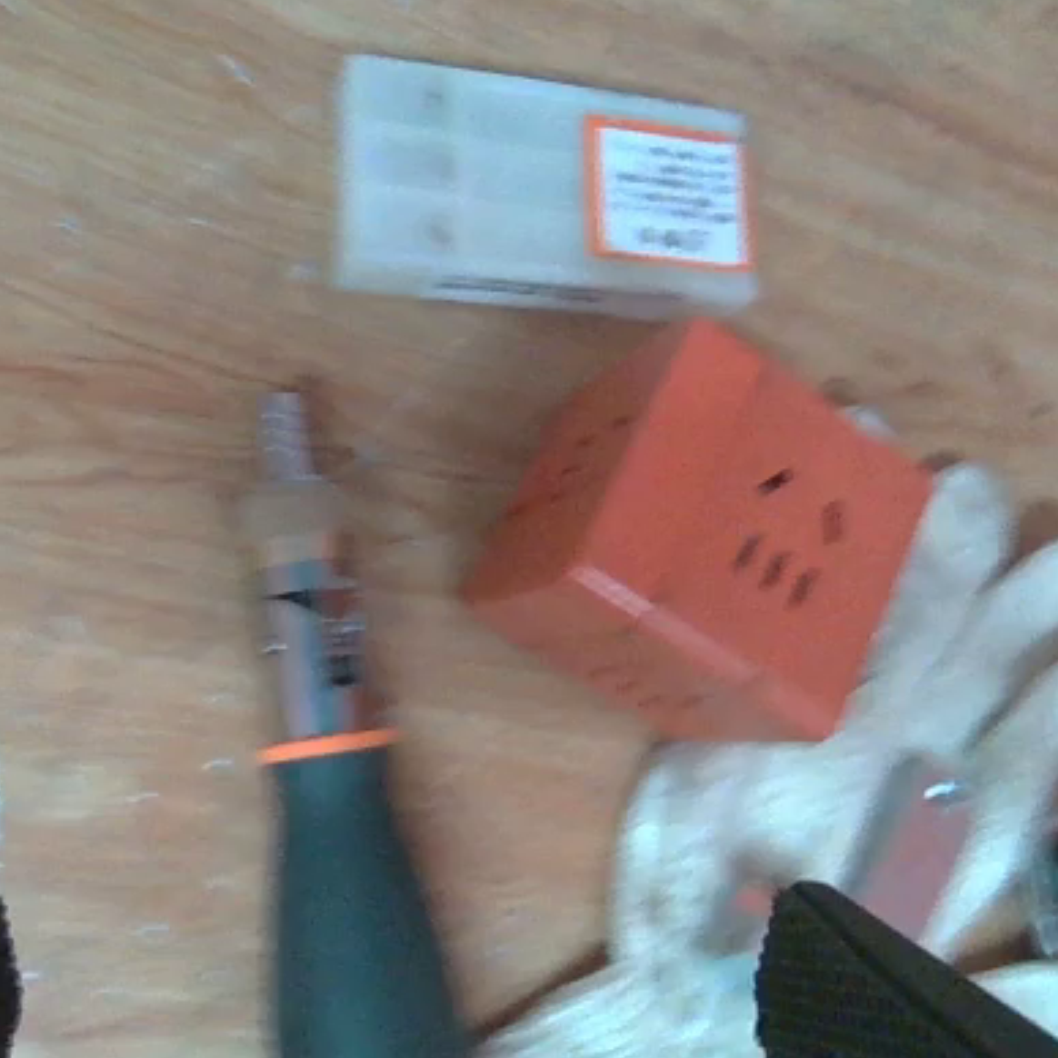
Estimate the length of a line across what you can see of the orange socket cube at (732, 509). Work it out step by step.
Physical size ≈ 7.1 cm
Opposite edges: (618, 698), (806, 388)
Size in the image = √((806 - 618)² + (698 - 388)²) = 363 px
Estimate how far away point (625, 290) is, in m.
0.239
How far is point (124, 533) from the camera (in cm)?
21.8
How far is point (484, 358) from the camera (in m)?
0.245
